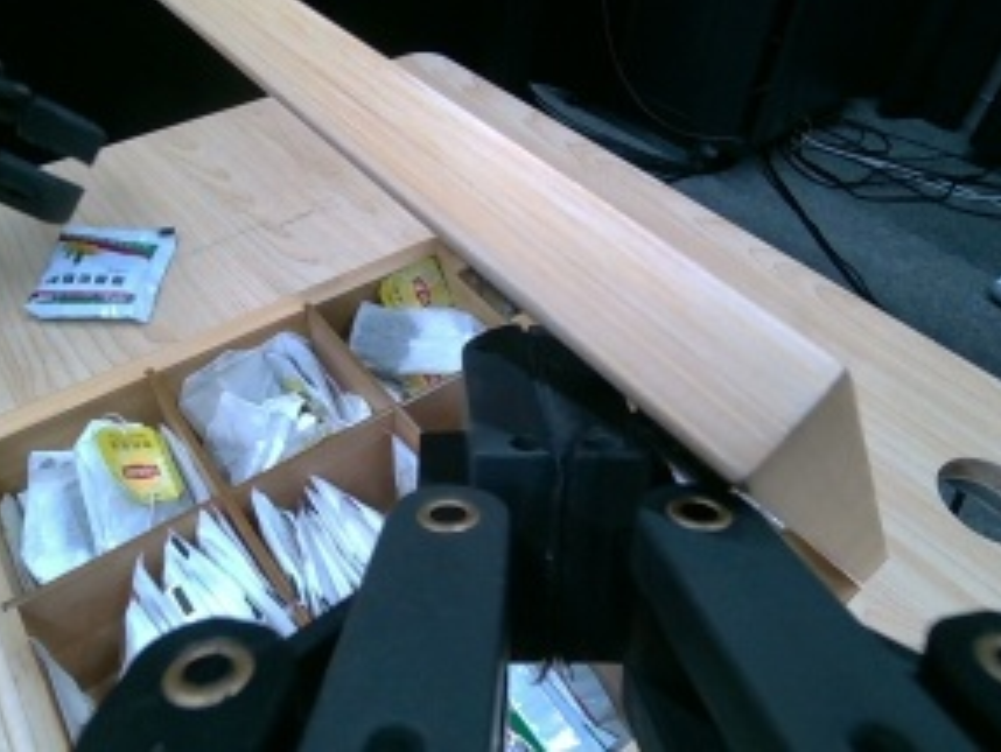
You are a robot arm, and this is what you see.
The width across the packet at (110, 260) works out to 6.5 cm.
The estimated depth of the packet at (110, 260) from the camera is 44.2 cm.
